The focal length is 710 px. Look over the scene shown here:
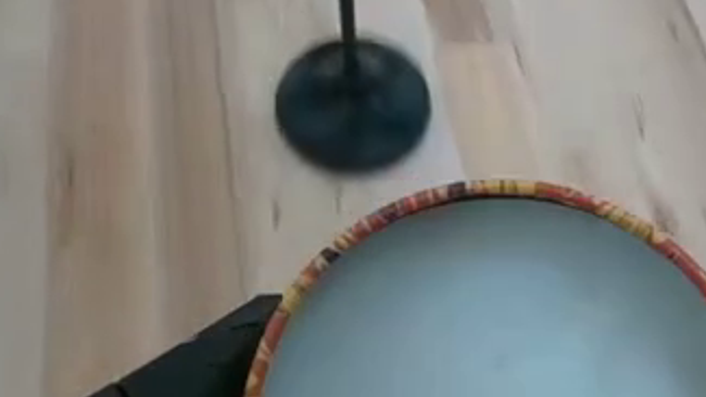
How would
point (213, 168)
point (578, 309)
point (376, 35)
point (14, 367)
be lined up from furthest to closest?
point (376, 35)
point (213, 168)
point (14, 367)
point (578, 309)

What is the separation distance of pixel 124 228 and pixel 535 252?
24.9 centimetres

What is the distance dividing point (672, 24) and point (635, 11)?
0.019 metres

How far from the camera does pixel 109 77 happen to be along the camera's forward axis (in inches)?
13.06

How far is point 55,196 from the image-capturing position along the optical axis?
30.8cm

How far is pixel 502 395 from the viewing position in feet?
0.240

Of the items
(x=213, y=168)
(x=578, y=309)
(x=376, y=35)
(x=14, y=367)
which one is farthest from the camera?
(x=376, y=35)

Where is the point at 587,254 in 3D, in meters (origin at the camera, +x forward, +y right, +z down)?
(0.077, 0.026, 0.006)

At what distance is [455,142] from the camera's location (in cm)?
30.8

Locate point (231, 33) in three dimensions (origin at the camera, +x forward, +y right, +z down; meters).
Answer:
(0.339, -0.056, -0.077)

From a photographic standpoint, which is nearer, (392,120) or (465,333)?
(465,333)

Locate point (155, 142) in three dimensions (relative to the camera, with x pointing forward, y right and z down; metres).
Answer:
(0.316, -0.085, -0.024)

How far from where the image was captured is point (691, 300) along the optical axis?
0.243ft

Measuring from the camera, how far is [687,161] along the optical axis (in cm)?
29.9

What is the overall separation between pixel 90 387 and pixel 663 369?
24.5 centimetres

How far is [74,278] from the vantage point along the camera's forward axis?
292 mm

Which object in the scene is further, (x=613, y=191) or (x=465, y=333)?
(x=613, y=191)

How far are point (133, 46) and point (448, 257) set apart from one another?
11.52 inches

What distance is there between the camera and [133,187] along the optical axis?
0.307 meters

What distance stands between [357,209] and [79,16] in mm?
166

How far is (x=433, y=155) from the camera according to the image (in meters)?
0.306

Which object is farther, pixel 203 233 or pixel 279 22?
pixel 279 22

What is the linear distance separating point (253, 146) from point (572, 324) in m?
0.250
